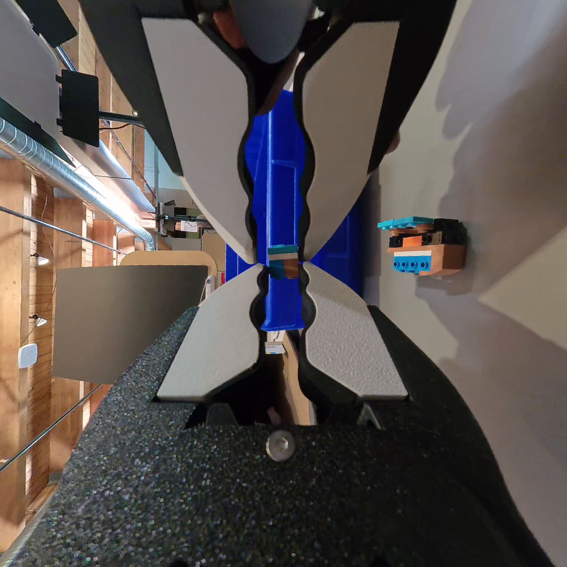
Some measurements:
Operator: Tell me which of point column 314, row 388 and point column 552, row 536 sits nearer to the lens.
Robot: point column 314, row 388
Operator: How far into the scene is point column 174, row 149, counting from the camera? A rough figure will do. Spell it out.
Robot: eight centimetres
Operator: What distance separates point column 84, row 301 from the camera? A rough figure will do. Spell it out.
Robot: sixty centimetres
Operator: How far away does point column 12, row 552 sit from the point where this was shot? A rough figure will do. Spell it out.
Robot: two hundred nineteen centimetres
